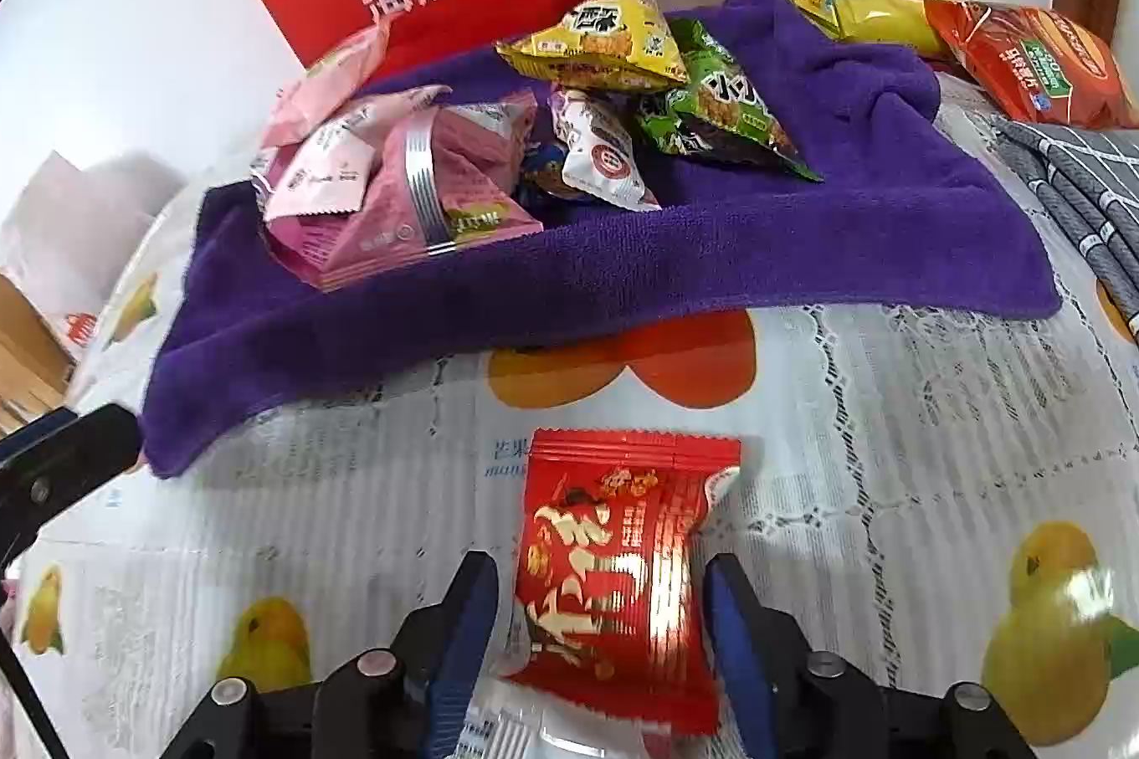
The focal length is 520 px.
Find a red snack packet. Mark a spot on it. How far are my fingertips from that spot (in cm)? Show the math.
Where the fingertips would meet: at (605, 575), depth ≈ 12.9 cm
Red snack packet: at (621, 576), depth ≈ 10.8 cm
Ahead = object depth - fingertip depth = 10.8 - 12.9 = -2.1 cm
Right of the fingertips ≈ 0.3 cm
Down from the fingertips ≈ -0.6 cm
Straight-line distance = sqrt(ahead^2 + right^2 + down^2) = sqrt((-2.1)^2 + 0.3^2 + (-0.6)^2) = 2.2 cm
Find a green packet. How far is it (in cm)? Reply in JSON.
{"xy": [717, 90], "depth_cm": 15.2}
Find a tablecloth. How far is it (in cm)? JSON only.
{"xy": [885, 467], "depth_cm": 12.8}
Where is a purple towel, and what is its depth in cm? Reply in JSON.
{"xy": [592, 266], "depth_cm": 14.3}
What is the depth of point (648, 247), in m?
0.140
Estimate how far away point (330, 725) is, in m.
0.058
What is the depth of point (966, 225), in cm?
12.5
